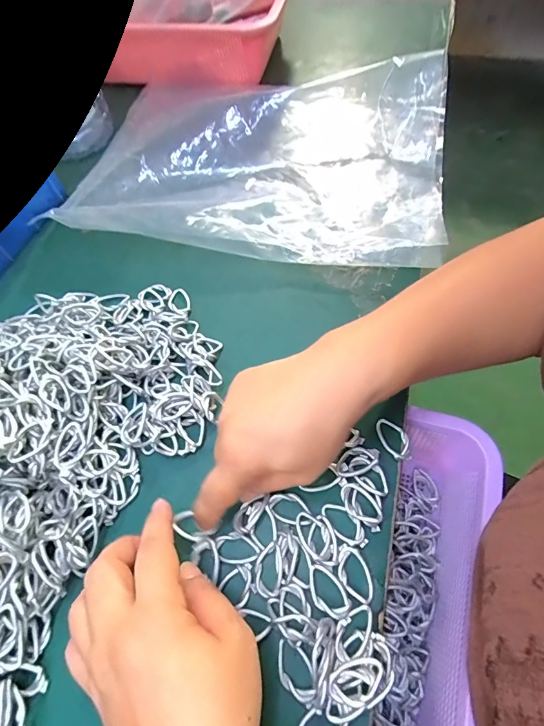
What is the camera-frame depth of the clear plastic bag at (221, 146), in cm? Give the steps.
Edges: (45, 213), (443, 211)
Real size parallel to the image plane ≈ 42.4 cm
Apparent size = sqrt((443 - 45)^2 + (213 - 211)^2) = 398 px
Focal length ≈ 390 px
Depth = focal length * real size / apparent size = 390 * 42.4 / 398 = 41.5 cm
